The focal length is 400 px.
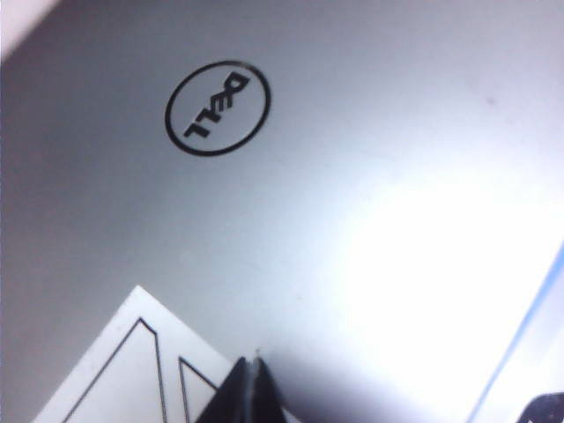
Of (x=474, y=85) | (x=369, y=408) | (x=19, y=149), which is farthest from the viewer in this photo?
(x=19, y=149)

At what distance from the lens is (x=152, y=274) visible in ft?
0.433

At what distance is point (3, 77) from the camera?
18.9 centimetres

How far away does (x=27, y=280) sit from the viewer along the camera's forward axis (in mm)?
145

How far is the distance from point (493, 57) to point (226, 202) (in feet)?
0.327

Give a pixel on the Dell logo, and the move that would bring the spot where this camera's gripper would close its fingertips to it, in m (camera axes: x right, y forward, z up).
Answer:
(218,107), offset (-0.018, 0.058, 0.078)

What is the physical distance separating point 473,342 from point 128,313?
101mm

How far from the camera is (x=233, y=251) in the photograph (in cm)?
12.8

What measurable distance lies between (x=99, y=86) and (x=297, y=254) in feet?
0.388

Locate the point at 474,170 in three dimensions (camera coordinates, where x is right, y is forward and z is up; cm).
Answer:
(5.4, 11.7, 1.2)

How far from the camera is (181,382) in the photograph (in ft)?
0.380

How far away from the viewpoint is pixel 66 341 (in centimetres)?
13.1

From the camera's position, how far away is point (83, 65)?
18.0cm

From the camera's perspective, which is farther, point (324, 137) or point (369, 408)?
point (324, 137)

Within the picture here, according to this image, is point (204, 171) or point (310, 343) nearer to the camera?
point (310, 343)

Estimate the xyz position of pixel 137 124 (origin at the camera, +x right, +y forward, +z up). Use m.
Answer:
(-0.060, 0.159, 0.035)

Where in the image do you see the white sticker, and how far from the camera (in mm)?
(124,369), 122 mm

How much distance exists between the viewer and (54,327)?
134mm

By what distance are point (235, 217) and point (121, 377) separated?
2.33 inches
